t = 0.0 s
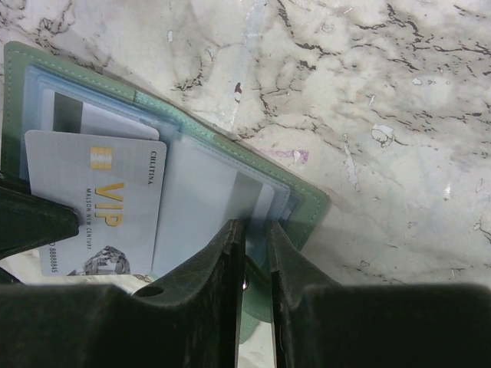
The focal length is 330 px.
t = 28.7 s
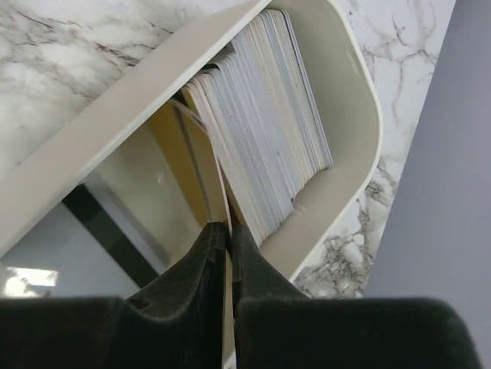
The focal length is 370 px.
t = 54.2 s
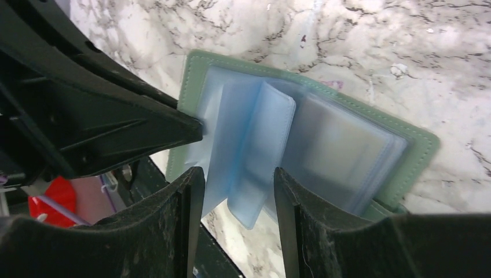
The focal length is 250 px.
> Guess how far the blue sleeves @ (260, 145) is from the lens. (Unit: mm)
153 mm
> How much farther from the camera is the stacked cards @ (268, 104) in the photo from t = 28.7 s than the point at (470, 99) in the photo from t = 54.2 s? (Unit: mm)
62 mm
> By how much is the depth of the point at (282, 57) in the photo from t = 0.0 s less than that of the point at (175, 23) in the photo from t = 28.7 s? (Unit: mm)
66 mm
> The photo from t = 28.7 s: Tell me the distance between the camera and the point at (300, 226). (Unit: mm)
186 mm
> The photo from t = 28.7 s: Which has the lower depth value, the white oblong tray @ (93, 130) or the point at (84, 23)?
the white oblong tray @ (93, 130)
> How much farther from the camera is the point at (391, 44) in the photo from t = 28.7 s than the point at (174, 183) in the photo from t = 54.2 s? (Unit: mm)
195 mm
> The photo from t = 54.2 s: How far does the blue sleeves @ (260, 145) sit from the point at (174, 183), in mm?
60 mm
